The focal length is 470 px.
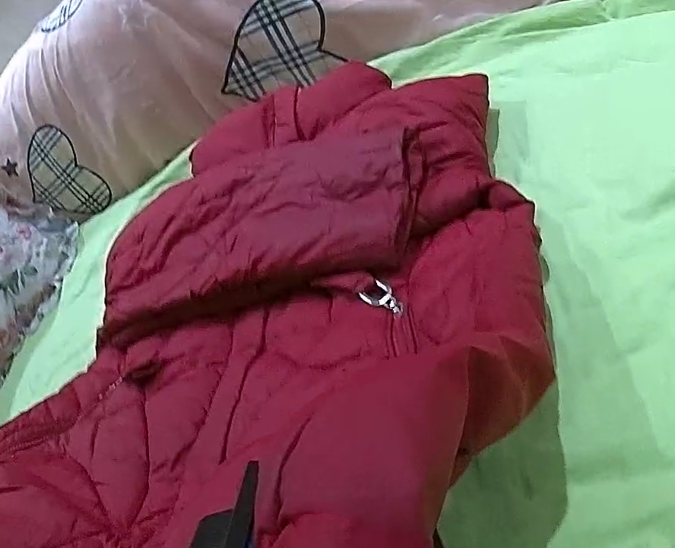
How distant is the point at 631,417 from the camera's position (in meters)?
0.17

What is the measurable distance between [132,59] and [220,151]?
21.4cm

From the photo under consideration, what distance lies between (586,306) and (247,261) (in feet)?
0.76

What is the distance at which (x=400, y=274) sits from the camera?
0.29 m

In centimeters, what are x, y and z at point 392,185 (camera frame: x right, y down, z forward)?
(3.8, -6.1, 31.6)

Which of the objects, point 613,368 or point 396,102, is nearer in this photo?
point 613,368

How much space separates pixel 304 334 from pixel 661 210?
0.24 m

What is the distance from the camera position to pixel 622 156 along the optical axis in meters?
0.28

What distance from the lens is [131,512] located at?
0.25 meters

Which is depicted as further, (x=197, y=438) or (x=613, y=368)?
(x=197, y=438)

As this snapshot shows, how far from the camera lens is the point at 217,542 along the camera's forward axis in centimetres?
7.9

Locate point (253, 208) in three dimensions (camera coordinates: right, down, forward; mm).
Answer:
(-67, -54, 372)

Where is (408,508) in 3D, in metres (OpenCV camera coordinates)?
(0.015, 0.046, 0.083)

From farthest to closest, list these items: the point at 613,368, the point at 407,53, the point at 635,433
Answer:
the point at 407,53, the point at 613,368, the point at 635,433

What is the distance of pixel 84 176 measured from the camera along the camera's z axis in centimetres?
69.8

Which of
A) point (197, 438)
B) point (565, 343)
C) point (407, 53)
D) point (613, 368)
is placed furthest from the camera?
point (407, 53)

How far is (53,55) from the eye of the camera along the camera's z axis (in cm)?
55.6

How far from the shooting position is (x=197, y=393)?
0.32m

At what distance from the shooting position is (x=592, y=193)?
0.907 ft

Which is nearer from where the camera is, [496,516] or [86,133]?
[496,516]

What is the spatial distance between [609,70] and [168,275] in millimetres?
448

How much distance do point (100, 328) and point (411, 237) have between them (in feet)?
1.05

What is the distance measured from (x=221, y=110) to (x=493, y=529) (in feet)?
1.97
